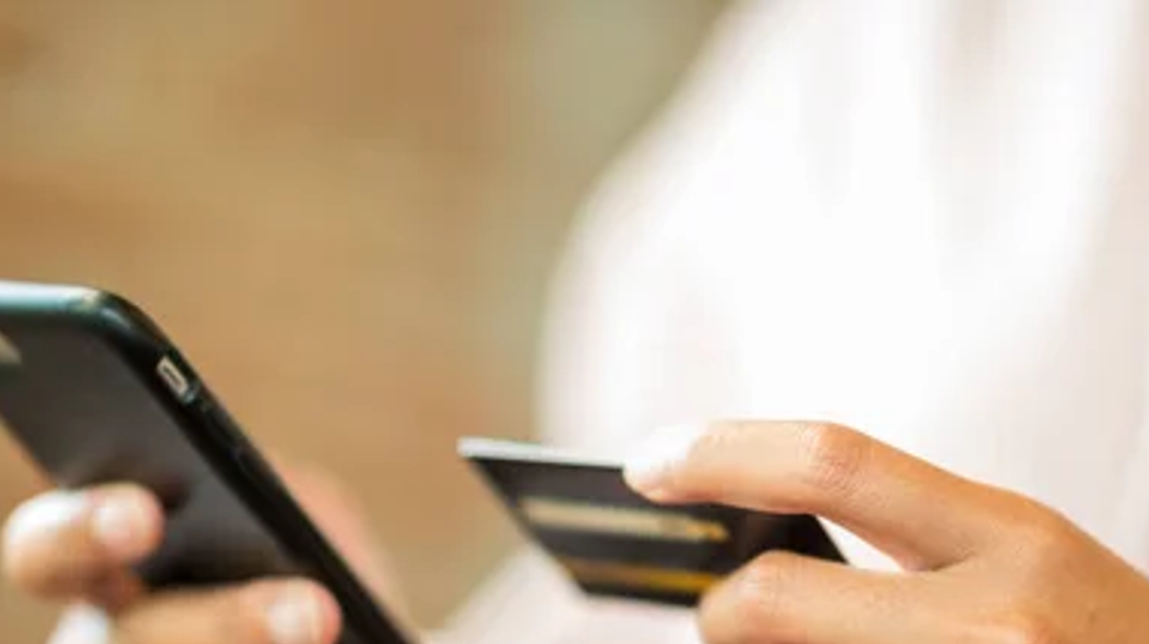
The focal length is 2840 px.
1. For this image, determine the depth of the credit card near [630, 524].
approximately 21 inches
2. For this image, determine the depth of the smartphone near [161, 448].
approximately 22 inches
